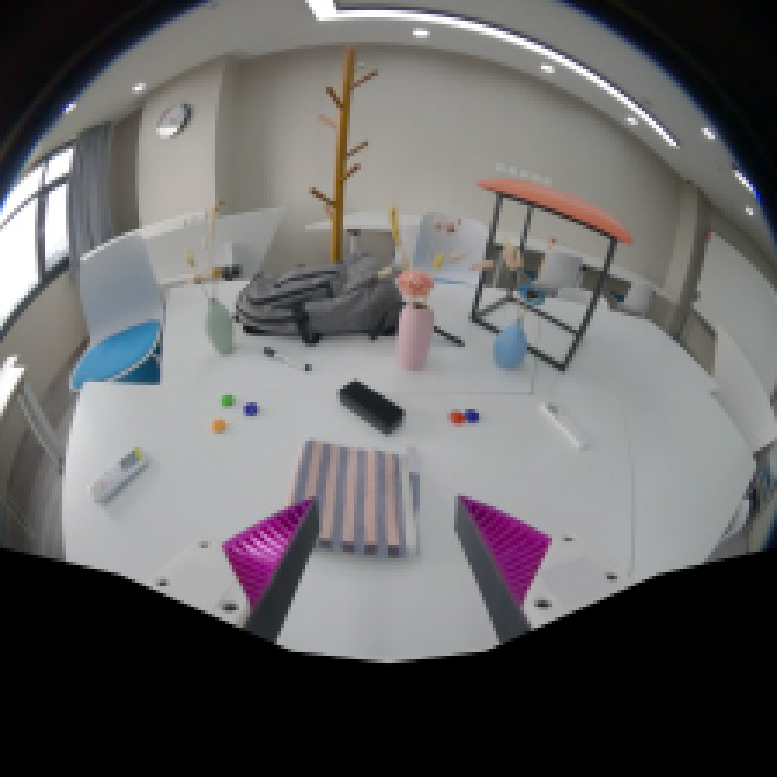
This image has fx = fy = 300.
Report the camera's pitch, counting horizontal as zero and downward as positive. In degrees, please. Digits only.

41

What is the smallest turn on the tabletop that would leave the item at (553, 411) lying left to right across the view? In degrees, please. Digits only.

63

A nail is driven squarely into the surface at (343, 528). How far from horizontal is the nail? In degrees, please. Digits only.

82

